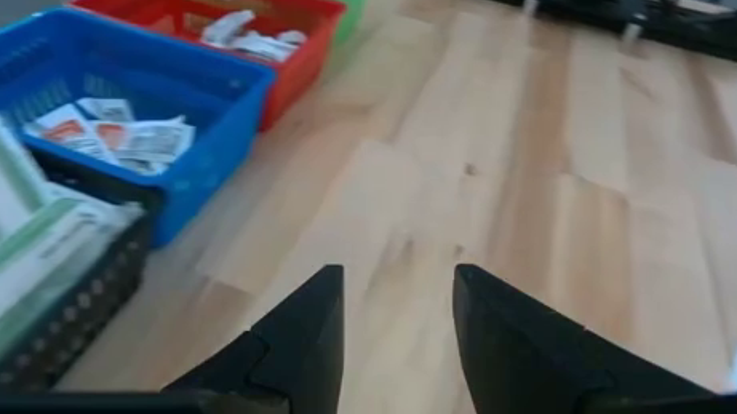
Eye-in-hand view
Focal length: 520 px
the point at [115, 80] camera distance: 320 millimeters
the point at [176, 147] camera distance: 288 millimeters
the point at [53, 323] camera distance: 170 millimeters
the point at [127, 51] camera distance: 307 millimeters
